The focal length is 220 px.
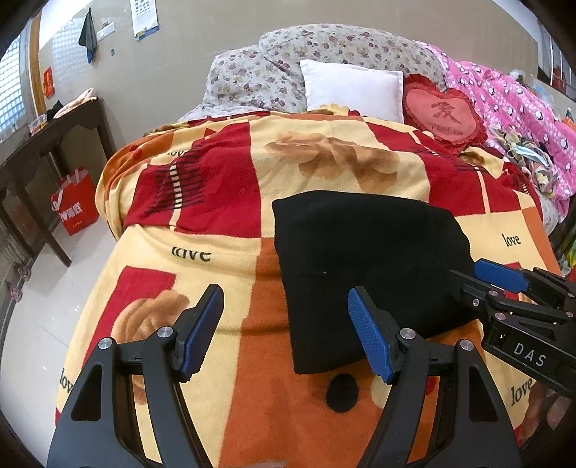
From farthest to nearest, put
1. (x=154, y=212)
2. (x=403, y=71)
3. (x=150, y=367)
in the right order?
(x=403, y=71) > (x=154, y=212) > (x=150, y=367)

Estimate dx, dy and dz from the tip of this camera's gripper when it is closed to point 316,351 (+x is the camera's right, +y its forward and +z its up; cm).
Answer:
(2.0, -0.6, -3.8)

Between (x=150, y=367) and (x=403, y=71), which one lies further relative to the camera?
(x=403, y=71)

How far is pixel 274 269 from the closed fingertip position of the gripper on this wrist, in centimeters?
9.6

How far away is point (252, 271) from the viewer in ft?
0.75

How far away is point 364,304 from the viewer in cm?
9.6

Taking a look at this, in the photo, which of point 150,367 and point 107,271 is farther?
point 107,271

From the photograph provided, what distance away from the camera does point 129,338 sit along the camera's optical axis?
0.17 m

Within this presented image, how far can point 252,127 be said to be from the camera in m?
0.38

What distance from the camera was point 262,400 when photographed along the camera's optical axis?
0.14 metres

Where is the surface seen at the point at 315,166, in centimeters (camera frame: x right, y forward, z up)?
(4.0, 28.8, 9.4)

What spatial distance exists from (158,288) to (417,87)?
1074 mm

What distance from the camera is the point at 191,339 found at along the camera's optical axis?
7.2 cm

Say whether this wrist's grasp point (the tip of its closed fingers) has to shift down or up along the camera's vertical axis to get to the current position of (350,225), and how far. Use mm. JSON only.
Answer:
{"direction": "up", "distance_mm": 44}

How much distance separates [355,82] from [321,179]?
2.001 ft

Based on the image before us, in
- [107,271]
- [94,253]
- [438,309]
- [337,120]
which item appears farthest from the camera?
[94,253]

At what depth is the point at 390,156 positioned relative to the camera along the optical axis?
0.919 feet

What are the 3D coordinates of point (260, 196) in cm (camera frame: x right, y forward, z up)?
(-3.4, 29.8, 5.4)

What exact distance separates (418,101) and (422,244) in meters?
0.82

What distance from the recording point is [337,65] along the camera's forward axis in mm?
647

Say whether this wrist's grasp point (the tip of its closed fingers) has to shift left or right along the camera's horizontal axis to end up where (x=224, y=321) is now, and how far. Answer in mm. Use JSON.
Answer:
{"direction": "left", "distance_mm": 57}

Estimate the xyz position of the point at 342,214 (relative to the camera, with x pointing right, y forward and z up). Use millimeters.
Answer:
(50, 189, 19)

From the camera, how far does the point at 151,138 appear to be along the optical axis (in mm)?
480

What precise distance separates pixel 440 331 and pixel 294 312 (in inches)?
5.96

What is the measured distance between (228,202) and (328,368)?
0.24 m

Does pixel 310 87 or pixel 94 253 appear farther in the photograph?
pixel 94 253

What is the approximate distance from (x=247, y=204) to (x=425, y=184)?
26.1 cm
